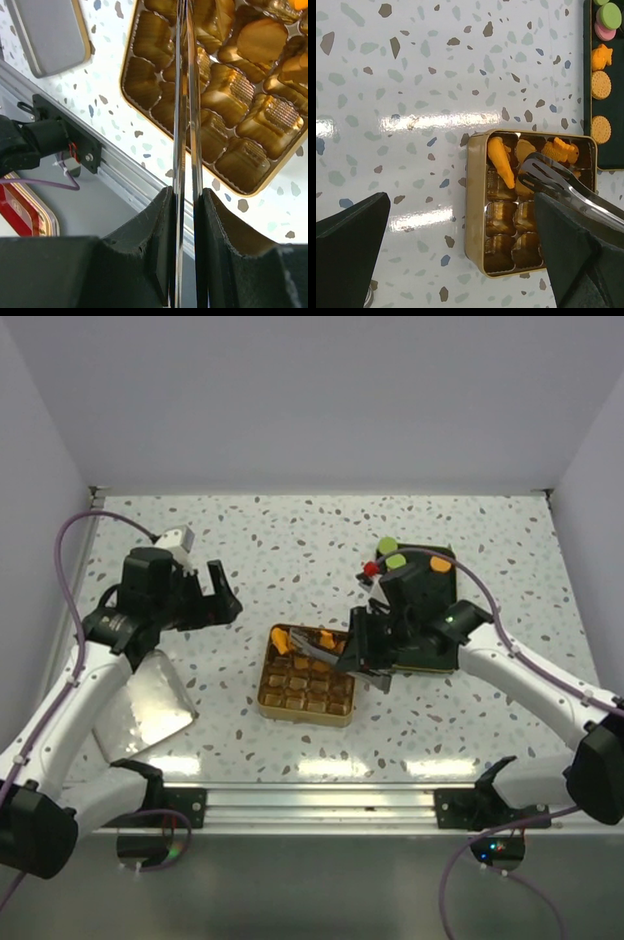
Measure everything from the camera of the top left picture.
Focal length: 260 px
What side-to-side motion aligns the claw with the silver lid at pixel (47,29) in cm? -> Left by 22.6 cm
How far ahead along the tool axis is the silver lid at pixel (47,29) from the TCP in cm? -> About 34.0 cm
